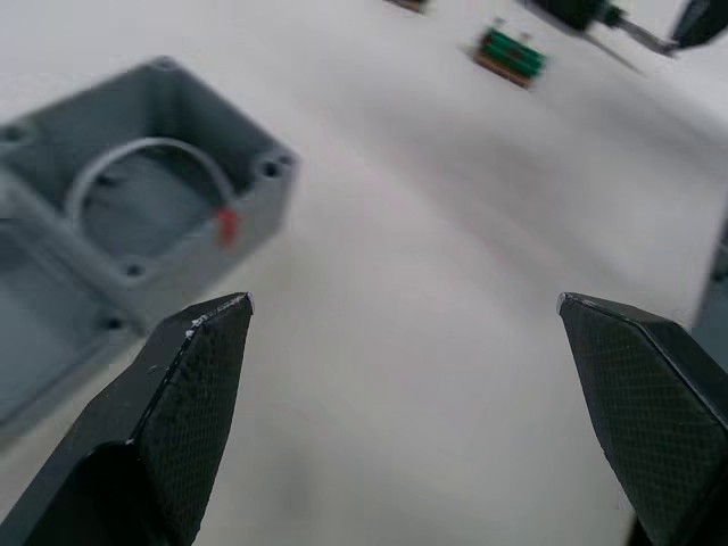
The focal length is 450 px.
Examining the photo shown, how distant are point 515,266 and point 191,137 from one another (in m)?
0.16

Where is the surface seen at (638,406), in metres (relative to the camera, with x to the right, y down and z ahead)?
(0.044, 0.022, 0.072)

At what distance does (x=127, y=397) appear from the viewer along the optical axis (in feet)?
0.20

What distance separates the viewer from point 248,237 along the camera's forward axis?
170mm

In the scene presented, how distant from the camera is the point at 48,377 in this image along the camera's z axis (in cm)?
13.9

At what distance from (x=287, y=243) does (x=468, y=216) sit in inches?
3.68

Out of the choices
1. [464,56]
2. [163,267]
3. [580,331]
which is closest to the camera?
[580,331]

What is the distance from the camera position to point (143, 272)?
130mm

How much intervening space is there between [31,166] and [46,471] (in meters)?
0.14

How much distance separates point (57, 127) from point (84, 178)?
0.02 metres

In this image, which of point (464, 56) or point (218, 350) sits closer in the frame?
point (218, 350)

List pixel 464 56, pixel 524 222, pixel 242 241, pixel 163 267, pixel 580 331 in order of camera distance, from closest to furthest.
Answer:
pixel 580 331, pixel 163 267, pixel 242 241, pixel 524 222, pixel 464 56

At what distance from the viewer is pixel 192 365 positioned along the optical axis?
6.9 cm

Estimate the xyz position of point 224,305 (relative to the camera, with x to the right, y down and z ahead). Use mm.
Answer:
(-27, 7, 86)

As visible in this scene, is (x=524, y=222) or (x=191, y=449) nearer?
(x=191, y=449)

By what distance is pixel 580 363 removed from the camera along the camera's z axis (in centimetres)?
9.5

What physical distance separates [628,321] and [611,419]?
0.061ft

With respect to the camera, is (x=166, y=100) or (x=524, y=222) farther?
(x=524, y=222)

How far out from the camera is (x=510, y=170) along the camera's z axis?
25.3 cm

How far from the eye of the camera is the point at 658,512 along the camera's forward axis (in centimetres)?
6.7

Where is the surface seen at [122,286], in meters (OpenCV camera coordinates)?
(-0.069, 0.004, 0.127)

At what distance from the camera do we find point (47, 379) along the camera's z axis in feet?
0.46

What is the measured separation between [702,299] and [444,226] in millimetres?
159
